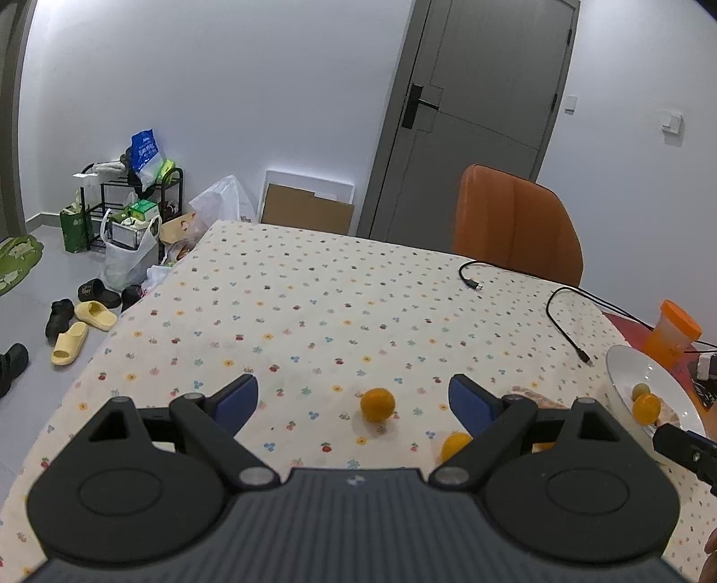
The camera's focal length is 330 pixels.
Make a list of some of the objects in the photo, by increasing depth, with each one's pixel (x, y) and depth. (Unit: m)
1. small orange fruit: [455, 442]; 0.208 m
2. small orange fruit: [377, 404]; 0.228 m
3. brown leather chair: [508, 221]; 0.690 m
4. yellow slipper: [93, 313]; 1.145 m
5. black shoe: [95, 289]; 1.231 m
6. black shoe: [131, 294]; 1.292 m
7. white plastic bag: [122, 268]; 1.299 m
8. gray door: [487, 80]; 1.313 m
9. white plastic bag: [226, 199]; 1.425 m
10. brown cardboard box: [175, 230]; 1.452 m
11. black metal rack: [174, 177]; 1.492 m
12. brown cardboard box: [284, 206]; 1.601 m

